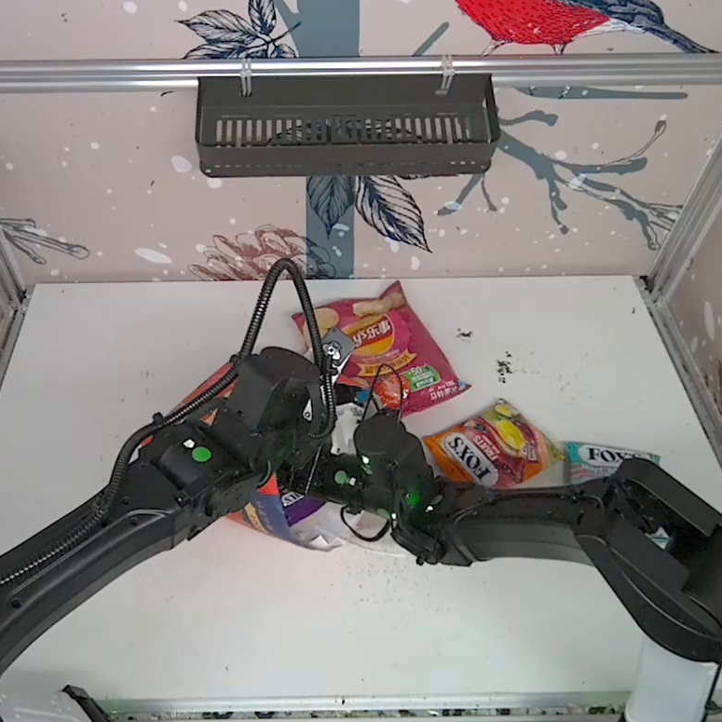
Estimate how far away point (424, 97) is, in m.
0.96
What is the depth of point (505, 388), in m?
1.09
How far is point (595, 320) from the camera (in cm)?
119.1
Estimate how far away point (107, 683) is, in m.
0.82
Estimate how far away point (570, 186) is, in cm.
112.9
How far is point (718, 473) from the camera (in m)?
0.99
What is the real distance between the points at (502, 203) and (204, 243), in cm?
52.5
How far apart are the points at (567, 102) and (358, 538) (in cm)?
70.8
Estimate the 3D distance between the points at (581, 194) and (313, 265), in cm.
47.4
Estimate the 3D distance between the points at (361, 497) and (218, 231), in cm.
60.6
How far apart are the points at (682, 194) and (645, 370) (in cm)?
30.2
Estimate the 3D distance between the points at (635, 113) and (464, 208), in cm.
29.1
